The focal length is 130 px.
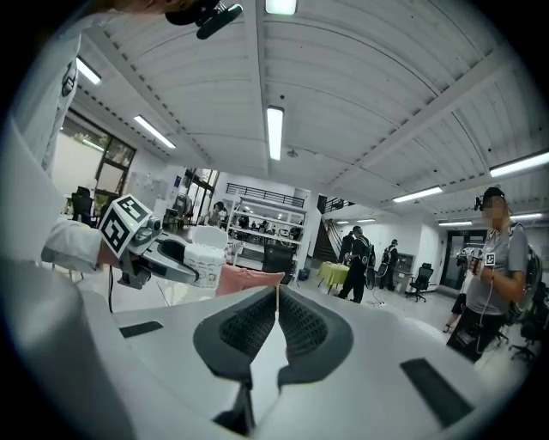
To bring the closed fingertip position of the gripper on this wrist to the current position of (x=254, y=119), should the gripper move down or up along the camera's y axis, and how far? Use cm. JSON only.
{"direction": "up", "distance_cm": 184.6}

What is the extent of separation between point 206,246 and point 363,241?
2.91m

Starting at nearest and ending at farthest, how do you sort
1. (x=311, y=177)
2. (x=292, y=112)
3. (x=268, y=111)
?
(x=268, y=111), (x=292, y=112), (x=311, y=177)

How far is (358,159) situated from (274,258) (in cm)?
259.4

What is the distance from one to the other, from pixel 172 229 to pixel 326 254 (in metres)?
6.80

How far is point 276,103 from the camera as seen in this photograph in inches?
60.30

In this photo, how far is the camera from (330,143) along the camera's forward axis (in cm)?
213.7

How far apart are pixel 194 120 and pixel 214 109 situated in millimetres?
699

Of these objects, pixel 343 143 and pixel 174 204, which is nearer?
pixel 343 143

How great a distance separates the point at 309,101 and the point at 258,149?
1.76m

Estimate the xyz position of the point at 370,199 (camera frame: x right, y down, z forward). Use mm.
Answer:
(3208, -756, 3954)

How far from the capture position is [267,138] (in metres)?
2.25

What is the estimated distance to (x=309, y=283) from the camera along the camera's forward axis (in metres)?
3.35

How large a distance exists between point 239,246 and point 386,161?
3.70 metres

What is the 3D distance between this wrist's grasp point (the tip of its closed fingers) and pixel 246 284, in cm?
101.4

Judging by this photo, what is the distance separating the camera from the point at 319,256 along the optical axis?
5360 mm

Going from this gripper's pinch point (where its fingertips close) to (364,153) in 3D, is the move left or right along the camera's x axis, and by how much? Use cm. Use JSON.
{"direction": "right", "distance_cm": 167.3}

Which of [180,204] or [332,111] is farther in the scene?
[180,204]

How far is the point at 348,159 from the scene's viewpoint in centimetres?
244.0

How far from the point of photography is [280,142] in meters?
1.93

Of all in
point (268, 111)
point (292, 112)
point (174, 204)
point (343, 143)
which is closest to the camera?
point (268, 111)

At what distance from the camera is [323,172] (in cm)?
326.6

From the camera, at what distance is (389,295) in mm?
2936

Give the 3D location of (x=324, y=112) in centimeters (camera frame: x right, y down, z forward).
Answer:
(67.5, -159.4, 150.1)

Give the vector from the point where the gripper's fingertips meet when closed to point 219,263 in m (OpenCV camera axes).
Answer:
(-0.103, 0.025, 0.115)

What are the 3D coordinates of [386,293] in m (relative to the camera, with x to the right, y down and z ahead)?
(3.419, 2.279, 3.072)

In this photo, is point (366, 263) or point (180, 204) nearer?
point (366, 263)
